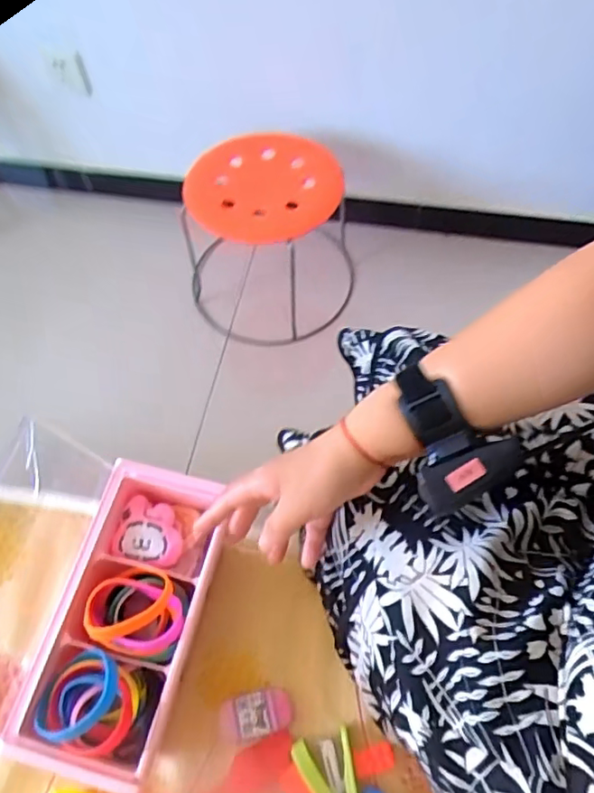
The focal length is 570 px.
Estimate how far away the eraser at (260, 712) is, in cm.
47.0
